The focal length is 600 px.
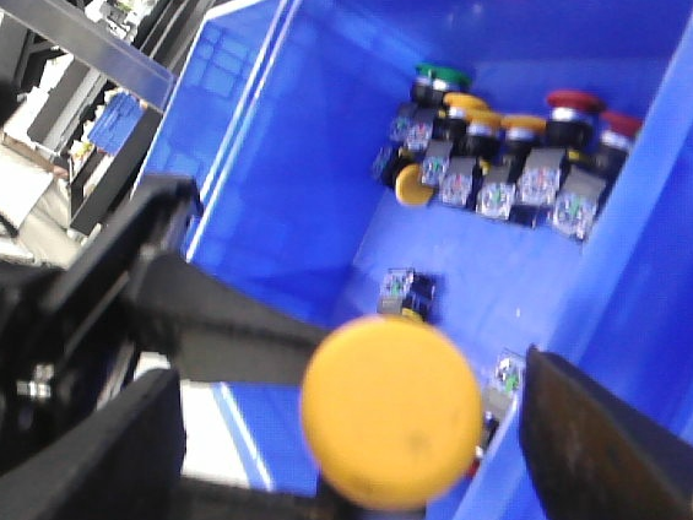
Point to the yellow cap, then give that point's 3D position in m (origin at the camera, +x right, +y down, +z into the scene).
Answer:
(391,412), at (0.010, 0.032, 0.128)

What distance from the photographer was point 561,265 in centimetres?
40.5

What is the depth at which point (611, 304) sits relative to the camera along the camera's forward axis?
7.05 inches

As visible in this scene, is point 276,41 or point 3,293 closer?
point 3,293

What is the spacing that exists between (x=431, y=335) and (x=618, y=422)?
0.169 feet

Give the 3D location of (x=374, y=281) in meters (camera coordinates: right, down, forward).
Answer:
(0.027, 0.021, 0.579)

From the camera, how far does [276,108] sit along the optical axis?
0.540 metres

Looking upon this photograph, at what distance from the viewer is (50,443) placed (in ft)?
0.526

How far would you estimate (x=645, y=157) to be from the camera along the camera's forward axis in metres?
0.181

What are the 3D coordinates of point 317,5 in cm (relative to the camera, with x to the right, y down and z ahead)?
(-2.6, -22.7, 53.2)

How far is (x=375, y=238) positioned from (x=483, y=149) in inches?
6.28

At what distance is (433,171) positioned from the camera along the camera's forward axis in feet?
1.723

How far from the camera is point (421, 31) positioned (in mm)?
542

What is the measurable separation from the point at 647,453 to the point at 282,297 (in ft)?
1.721

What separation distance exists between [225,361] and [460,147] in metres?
0.365

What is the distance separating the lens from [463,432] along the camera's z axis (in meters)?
0.126

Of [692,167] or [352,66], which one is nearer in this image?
[692,167]

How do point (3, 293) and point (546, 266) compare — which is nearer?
point (3, 293)
